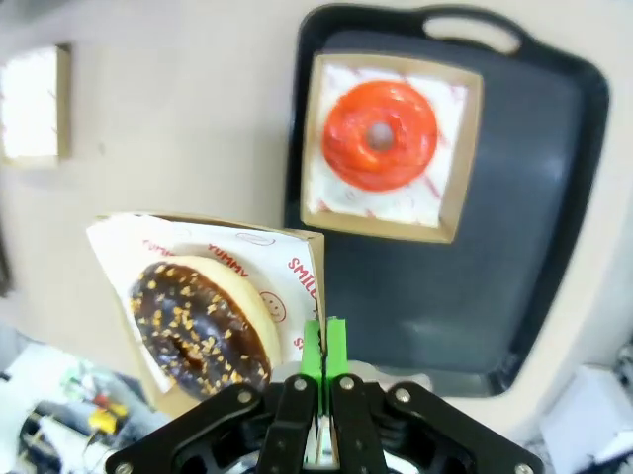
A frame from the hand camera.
Need depth of the chocolate donut near (199, 327) from the camera.
a. 0.15 m
b. 0.26 m
=> a
Calculate the distance from the paper-lined box near (298, 259) to the surface at (289, 48).
a. 0.36 m
b. 0.23 m
=> b
what's the gap in depth from the paper-lined box near (298, 259) to the surface at (128, 59)
a. 0.26 m
b. 0.15 m
c. 0.43 m
=> b
As seen in the photo, which lies farther from the camera: the surface at (403, 161) or the surface at (215, 424)?
a. the surface at (215, 424)
b. the surface at (403, 161)
=> b
